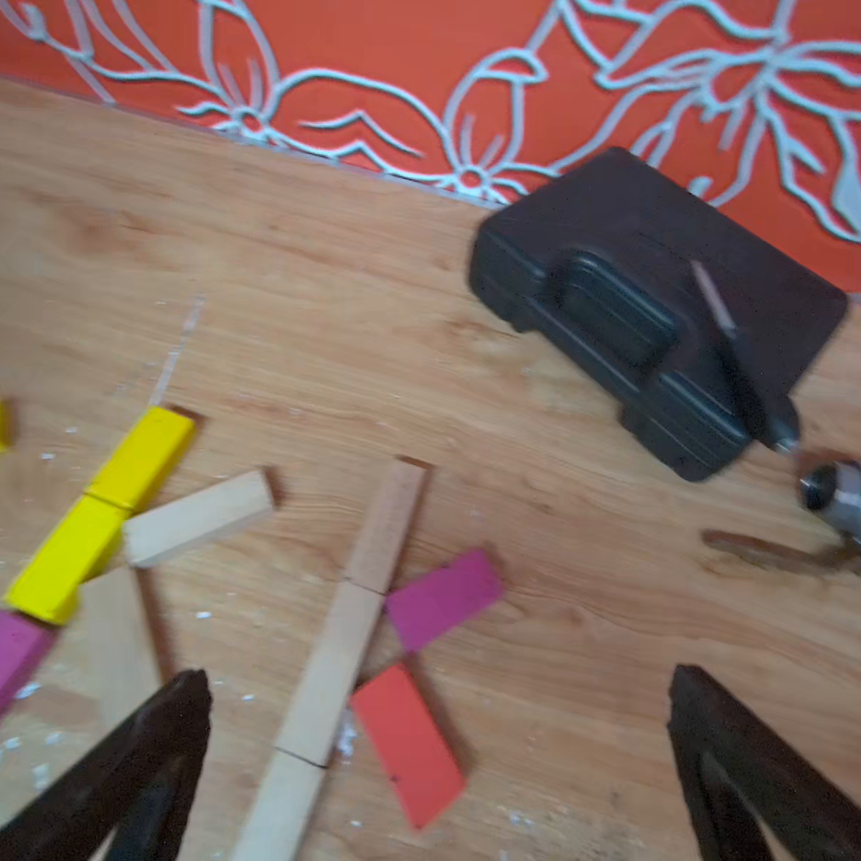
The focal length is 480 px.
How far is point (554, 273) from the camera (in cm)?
35.8
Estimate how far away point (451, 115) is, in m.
0.48
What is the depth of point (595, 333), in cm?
34.3
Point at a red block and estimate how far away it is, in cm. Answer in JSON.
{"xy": [391, 709], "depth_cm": 23.6}
